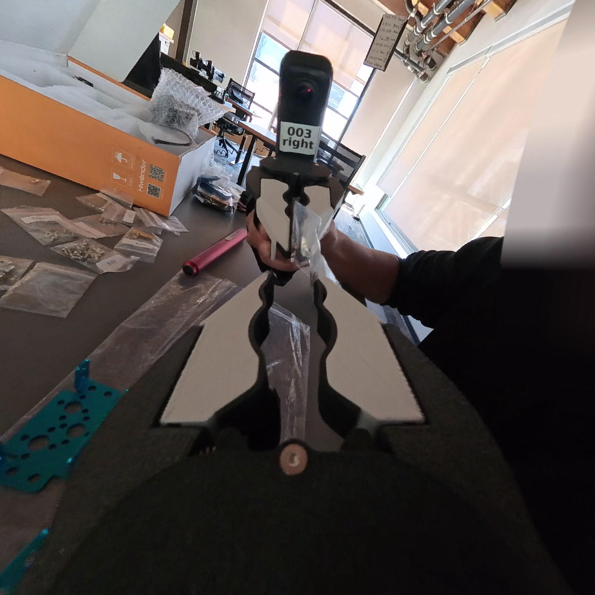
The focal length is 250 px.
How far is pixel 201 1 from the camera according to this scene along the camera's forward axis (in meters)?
4.37

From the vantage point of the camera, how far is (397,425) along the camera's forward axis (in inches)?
2.45

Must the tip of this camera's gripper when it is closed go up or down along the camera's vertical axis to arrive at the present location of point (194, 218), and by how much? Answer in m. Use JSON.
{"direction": "up", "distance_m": 0.115}

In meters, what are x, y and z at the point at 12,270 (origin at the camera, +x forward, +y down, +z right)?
(0.198, -0.022, -0.226)

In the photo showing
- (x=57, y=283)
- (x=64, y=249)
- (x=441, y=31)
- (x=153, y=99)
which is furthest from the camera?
(x=441, y=31)

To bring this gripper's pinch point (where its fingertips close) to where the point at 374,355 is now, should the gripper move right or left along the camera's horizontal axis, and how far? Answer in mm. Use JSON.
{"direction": "right", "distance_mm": 25}

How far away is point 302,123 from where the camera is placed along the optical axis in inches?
9.42

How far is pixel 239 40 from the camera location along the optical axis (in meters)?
4.64

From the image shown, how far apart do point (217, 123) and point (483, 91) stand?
11.407 ft

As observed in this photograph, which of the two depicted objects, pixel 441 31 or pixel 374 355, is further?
pixel 441 31

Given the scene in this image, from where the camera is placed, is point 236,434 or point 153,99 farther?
point 153,99

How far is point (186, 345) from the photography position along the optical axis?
3.30 inches

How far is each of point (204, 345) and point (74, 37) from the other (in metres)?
0.72

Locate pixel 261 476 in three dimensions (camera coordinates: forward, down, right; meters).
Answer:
(0.049, 0.035, -0.007)

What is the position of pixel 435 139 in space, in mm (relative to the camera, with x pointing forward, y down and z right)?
(3653, -2311, 2016)

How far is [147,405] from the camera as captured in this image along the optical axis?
0.07 metres

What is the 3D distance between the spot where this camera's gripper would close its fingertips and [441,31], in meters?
5.58

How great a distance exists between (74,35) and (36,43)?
8.1 cm

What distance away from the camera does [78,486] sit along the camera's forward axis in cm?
5.1

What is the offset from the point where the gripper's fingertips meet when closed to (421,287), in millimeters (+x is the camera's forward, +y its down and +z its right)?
(268, -2, 210)

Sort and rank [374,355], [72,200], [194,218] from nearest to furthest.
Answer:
[374,355]
[72,200]
[194,218]

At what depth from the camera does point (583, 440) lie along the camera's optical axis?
193mm

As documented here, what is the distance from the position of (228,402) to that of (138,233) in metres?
0.31

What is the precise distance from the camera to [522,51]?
2667mm

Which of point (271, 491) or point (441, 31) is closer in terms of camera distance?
point (271, 491)

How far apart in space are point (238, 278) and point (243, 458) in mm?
299

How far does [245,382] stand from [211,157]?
2.109 ft
